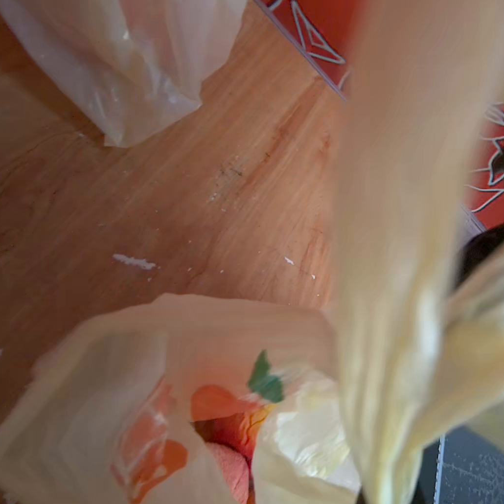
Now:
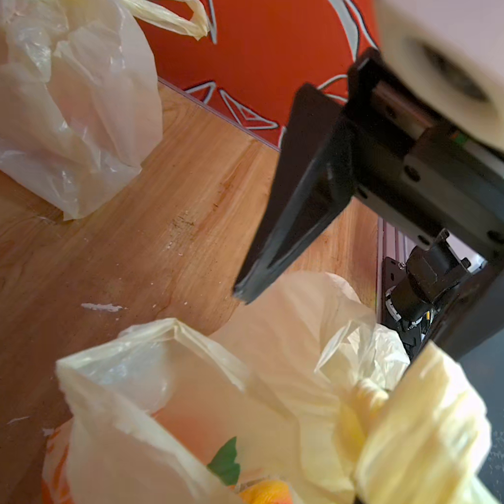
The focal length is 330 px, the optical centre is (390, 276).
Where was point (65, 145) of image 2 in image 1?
[121, 59]
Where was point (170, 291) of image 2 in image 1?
[207, 255]
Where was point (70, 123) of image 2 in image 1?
[133, 34]
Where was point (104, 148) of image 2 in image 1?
[166, 73]
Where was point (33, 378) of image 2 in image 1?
[54, 338]
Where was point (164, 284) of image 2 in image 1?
[203, 244]
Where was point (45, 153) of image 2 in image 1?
[97, 62]
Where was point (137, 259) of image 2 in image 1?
[177, 207]
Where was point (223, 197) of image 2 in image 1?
[276, 146]
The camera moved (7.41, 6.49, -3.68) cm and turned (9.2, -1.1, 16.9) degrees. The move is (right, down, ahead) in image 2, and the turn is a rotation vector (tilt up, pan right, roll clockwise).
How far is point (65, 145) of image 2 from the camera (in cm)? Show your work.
Match in image 1: (121, 59)
Lens distortion: small, but non-square pixels can throw off triangulation
Depth by eye: about 29.4 cm
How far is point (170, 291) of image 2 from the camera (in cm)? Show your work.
Match in image 1: (207, 255)
Lens distortion: small
With the camera's turn undone = (207, 255) rotated by (-9.2, 1.1, -16.9) degrees = (222, 361)
Parallax in y = 361 - 291 = 70 px
Pixels from centre = 361 - 276 = 85 px
Depth = (focal length * move down - pixels from centre * move ahead) / parallax = (330 * 6.49 - 85 * (-3.68)) / 70 = (2141.7 - (-312.8)) / 70 = 2454.5 / 70 = 35.1 cm
